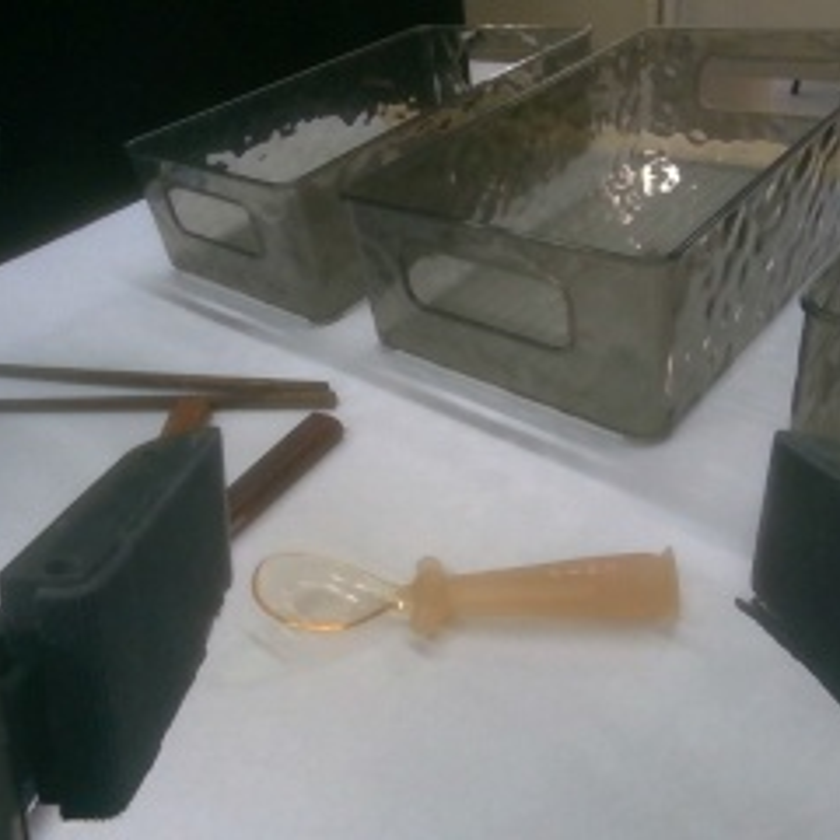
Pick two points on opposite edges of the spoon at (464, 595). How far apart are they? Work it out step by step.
True size ≈ 13.6 cm
Edge pixels: (257, 595), (677, 595)
Apparent size = 677 - 257 = 420 px
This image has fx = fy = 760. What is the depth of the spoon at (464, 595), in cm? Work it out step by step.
Distance from the camera = focal length · true size / apparent size = 760 · 13.6 / 420 = 24.6 cm
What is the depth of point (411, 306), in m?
0.333
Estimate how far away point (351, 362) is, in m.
0.359
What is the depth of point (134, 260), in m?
0.493
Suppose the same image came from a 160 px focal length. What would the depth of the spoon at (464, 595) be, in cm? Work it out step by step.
Distance from the camera = focal length · true size / apparent size = 160 · 13.6 / 420 = 5.2 cm
